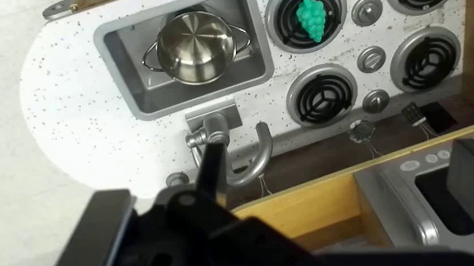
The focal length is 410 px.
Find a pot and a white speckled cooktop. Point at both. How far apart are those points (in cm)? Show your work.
Pot: at (195, 47), depth ≈ 69.0 cm
White speckled cooktop: at (117, 151), depth ≈ 74.5 cm
Offset across the image ≈ 23.4 cm
Depth offset = 74.5 − 69.0 = 5.5 cm
Total distance = √(offset across the image² + depth offset²) = √(23.4² + 5.5²) = 24.0 cm
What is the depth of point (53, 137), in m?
0.703
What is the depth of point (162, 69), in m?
0.702
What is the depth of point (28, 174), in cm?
143.4
